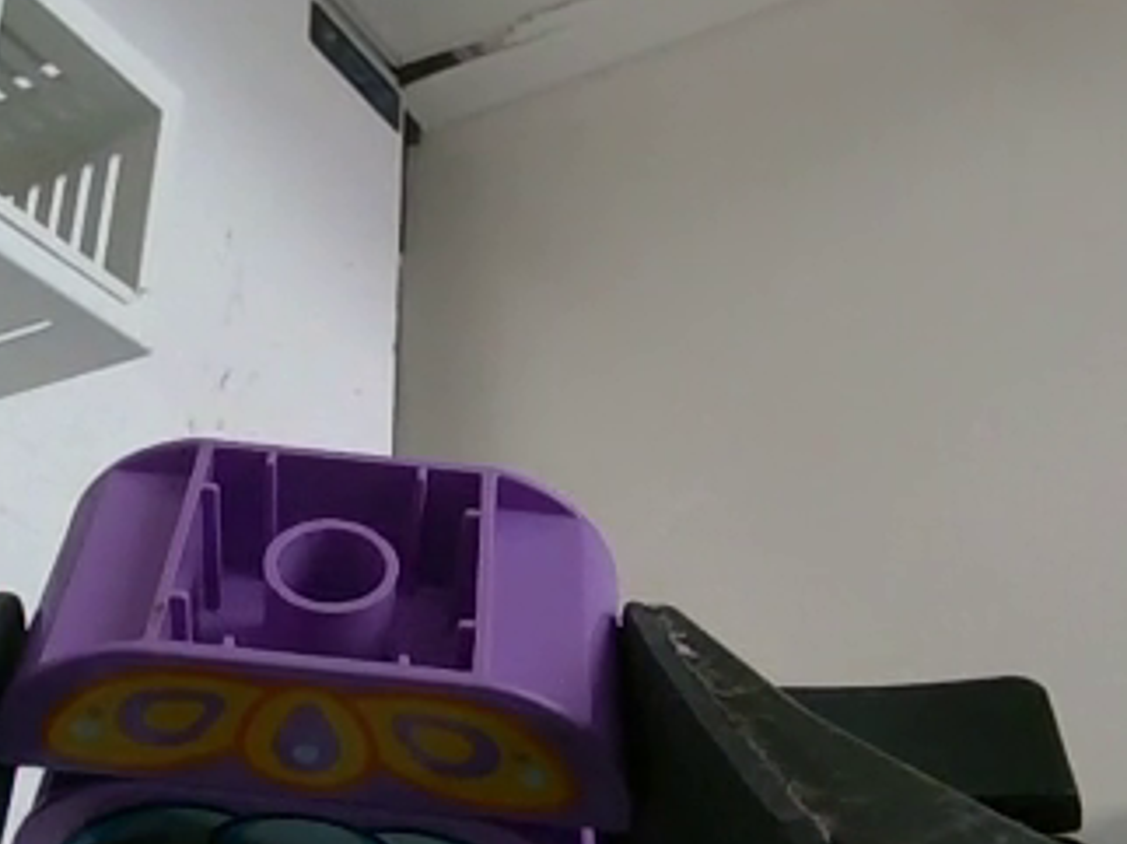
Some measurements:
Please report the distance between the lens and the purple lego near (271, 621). 134 mm
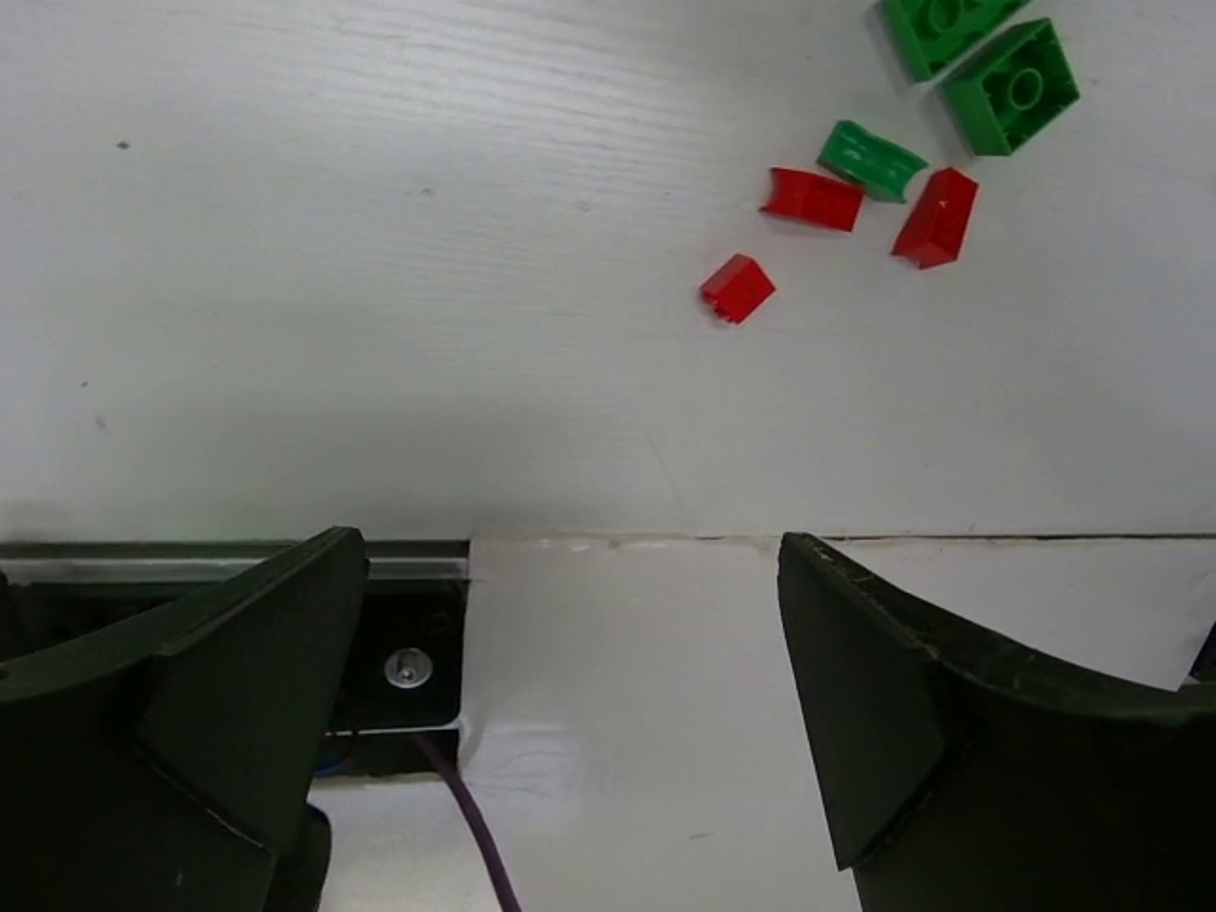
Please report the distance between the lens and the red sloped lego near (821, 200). 267 mm
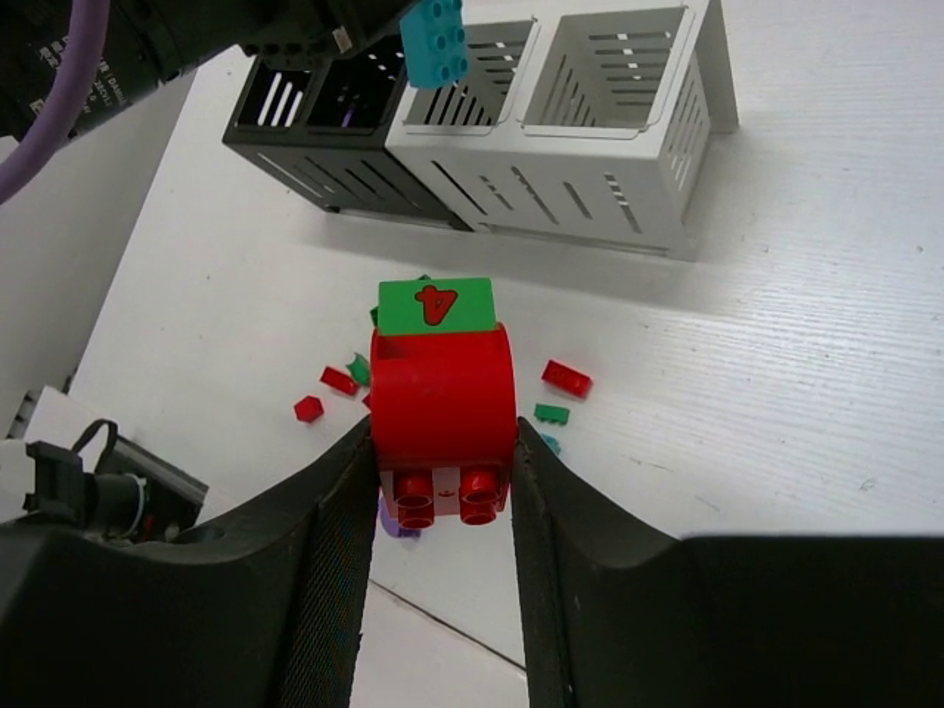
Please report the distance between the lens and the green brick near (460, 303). 152 mm
